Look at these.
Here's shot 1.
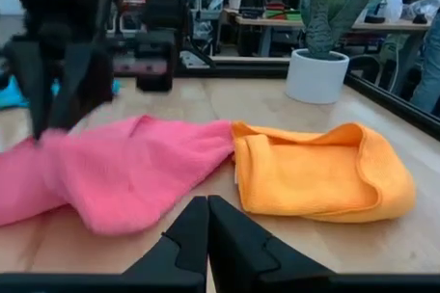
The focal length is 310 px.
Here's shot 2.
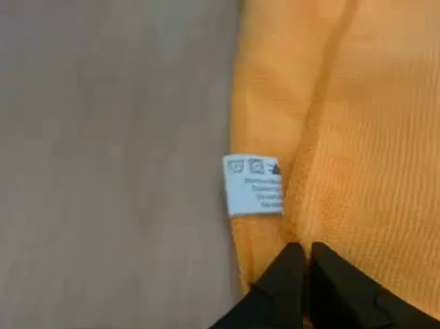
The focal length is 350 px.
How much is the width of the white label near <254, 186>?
2.0 cm.

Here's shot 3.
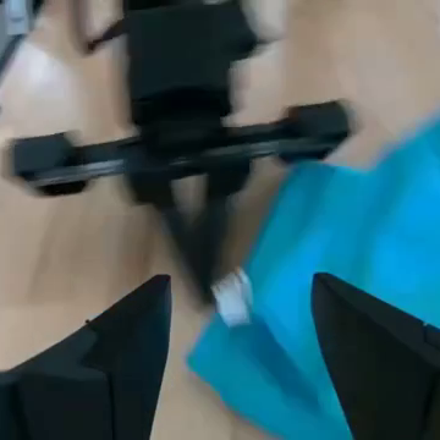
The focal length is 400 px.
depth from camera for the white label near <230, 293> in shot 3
20.7 cm.

